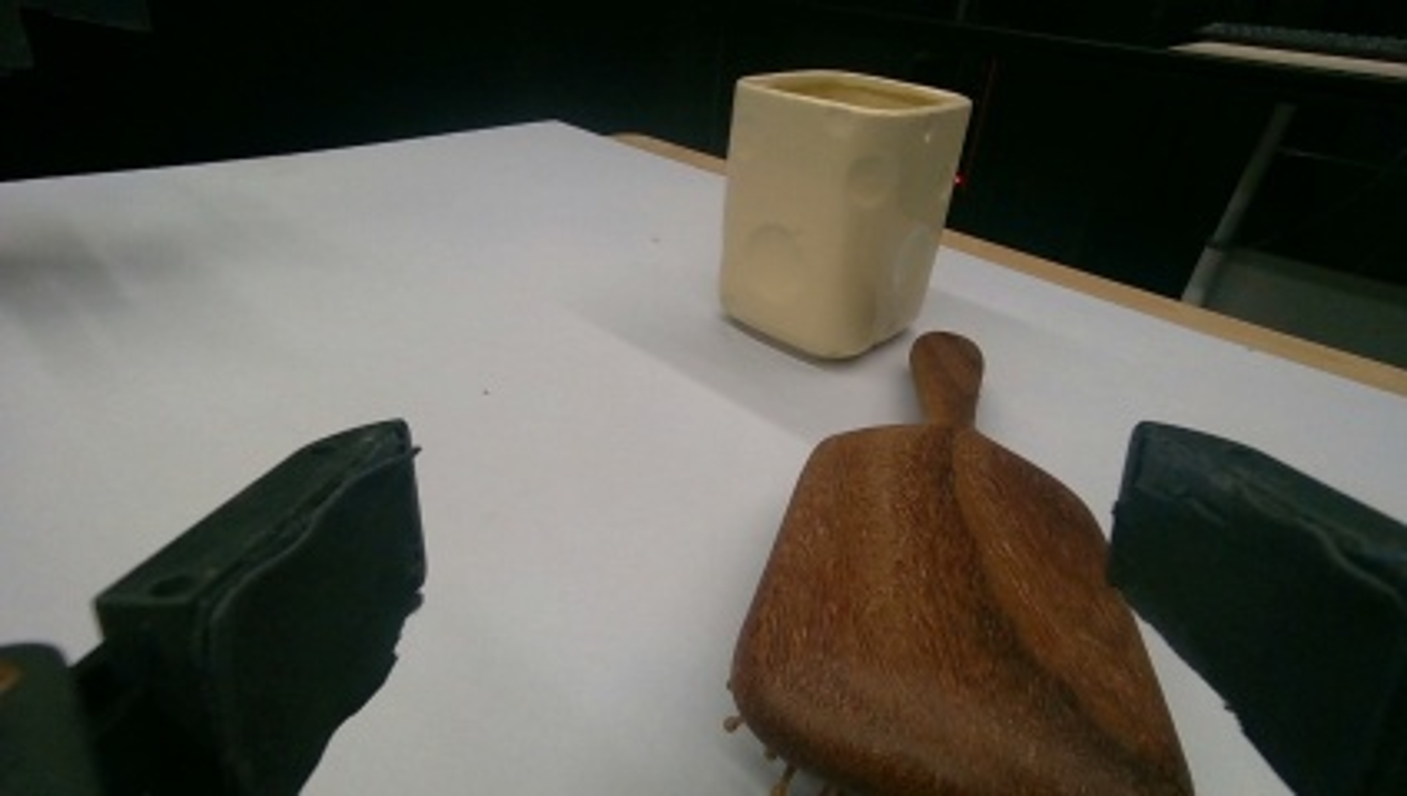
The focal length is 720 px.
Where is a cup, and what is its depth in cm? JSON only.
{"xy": [841, 140], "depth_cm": 27.0}
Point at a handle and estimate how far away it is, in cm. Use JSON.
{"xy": [944, 356], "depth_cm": 28.8}
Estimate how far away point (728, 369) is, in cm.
31.5
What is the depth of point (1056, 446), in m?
0.280
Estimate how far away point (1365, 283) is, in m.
1.320
